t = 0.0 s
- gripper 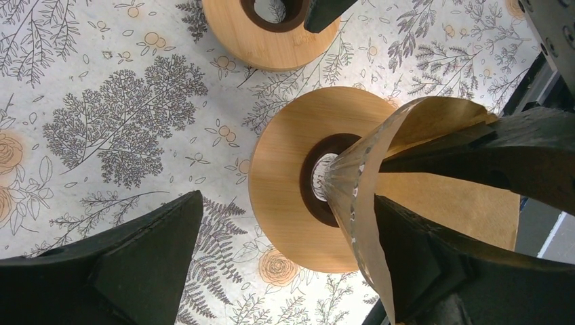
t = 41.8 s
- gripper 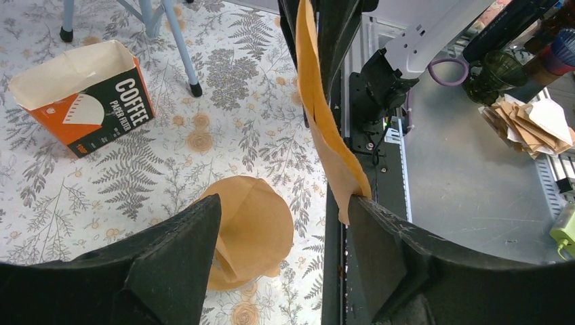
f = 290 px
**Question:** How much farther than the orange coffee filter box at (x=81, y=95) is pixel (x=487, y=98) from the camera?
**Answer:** Around 32.1 cm, I think.

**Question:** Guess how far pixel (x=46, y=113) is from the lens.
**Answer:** I'd estimate 35.4 cm.

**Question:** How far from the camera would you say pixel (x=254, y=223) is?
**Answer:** The camera is 34.3 cm from pixel (x=254, y=223).

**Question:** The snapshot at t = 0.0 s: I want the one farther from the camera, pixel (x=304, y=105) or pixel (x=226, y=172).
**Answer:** Pixel (x=226, y=172), it's more distant.

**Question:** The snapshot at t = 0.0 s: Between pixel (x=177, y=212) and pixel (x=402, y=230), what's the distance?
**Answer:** Close to 8.7 cm.

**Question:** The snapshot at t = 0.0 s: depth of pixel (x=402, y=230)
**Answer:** Close to 10.6 cm.

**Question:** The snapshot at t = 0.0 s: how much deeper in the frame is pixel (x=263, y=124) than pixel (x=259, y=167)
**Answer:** Roughly 9.6 cm.

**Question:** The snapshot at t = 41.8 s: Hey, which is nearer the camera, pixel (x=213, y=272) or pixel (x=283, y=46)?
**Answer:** That's pixel (x=213, y=272).

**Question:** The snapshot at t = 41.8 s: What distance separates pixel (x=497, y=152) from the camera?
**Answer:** Roughly 65.3 cm.

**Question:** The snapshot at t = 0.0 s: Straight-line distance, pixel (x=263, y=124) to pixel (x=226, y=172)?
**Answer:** It comes to 5.6 cm.

